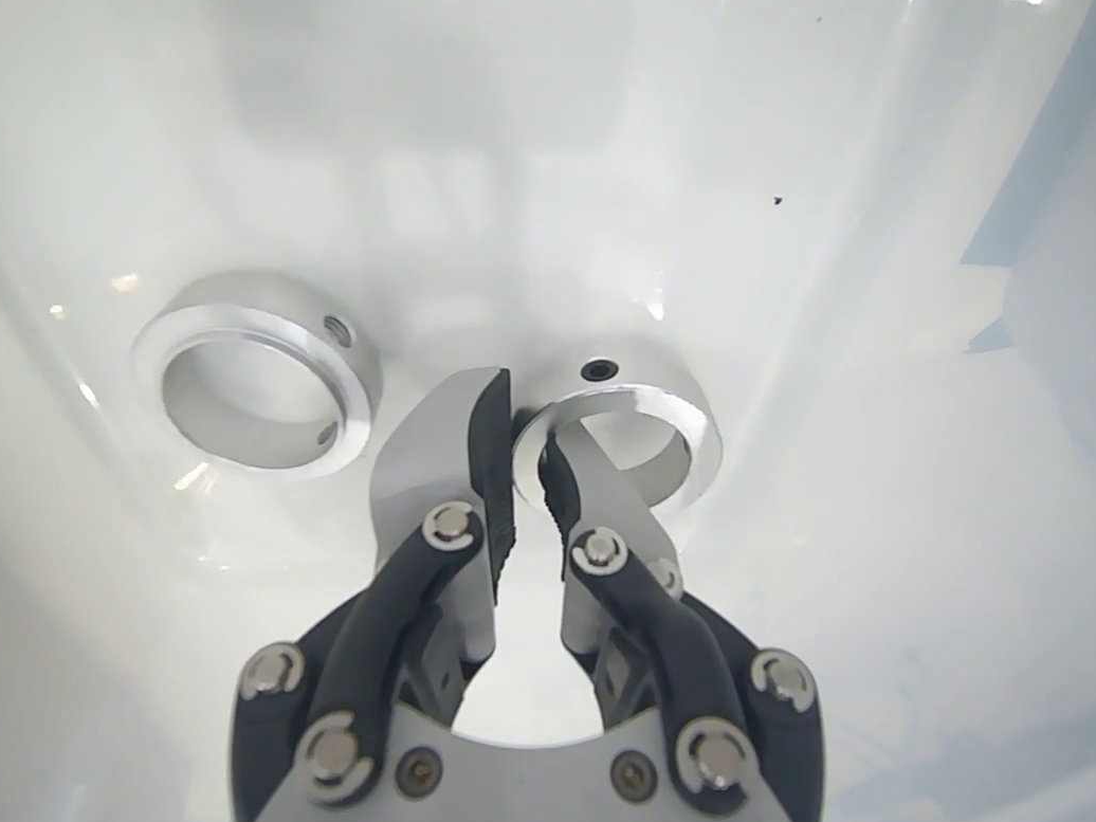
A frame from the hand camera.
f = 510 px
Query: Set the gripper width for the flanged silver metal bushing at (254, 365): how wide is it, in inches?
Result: 1.8 in
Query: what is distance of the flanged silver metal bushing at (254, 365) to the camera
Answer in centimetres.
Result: 10.8 cm
